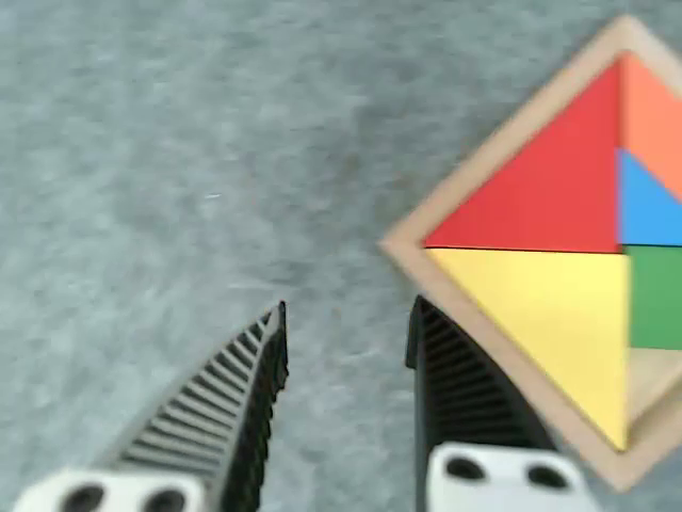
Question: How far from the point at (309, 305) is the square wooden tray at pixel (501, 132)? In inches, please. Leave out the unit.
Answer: 3.3

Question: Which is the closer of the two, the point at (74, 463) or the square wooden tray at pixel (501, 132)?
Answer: square wooden tray at pixel (501, 132)

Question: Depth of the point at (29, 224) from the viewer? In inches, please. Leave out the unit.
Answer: 6.5

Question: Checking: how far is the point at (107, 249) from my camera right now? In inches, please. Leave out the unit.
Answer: 6.5

